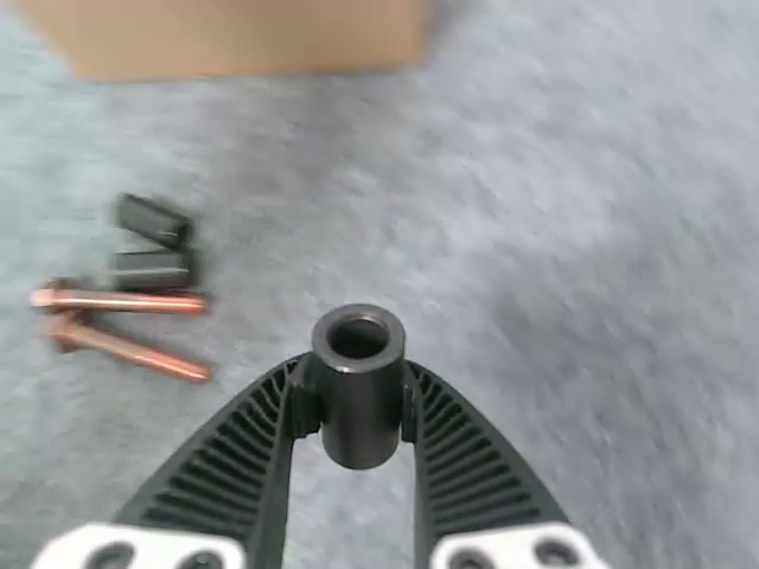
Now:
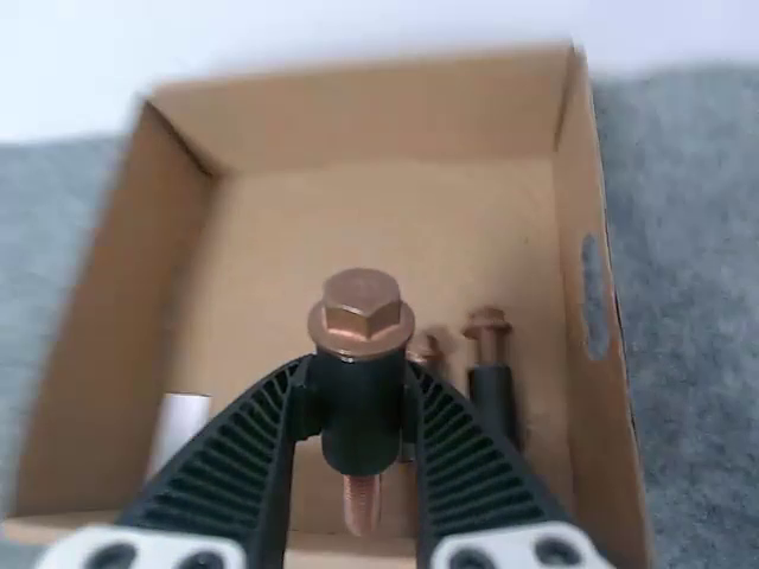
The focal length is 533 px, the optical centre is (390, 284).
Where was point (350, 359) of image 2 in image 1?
moved
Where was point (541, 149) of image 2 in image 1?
out of view
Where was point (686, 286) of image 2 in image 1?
out of view
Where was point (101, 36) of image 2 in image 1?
out of view
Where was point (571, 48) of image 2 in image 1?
out of view
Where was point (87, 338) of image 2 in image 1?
out of view
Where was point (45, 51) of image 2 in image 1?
out of view
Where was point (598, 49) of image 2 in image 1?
out of view
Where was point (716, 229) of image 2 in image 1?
out of view
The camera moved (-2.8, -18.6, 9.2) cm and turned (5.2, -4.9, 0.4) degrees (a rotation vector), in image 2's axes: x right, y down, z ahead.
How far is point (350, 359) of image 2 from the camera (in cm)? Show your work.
Match in image 1: it moved, so can't triangulate
Depth ≈ 10.5 cm
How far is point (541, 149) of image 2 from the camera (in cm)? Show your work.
Match in image 1: out of view, so can't triangulate
Depth ≈ 25.8 cm
